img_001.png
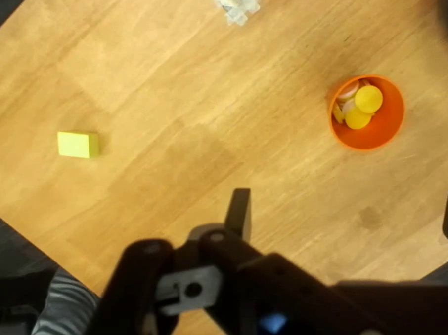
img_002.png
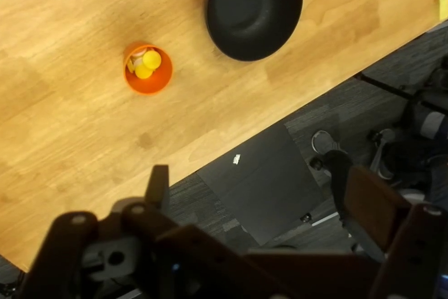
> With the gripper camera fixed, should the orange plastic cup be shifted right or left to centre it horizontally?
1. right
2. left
1
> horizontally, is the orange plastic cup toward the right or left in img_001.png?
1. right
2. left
1
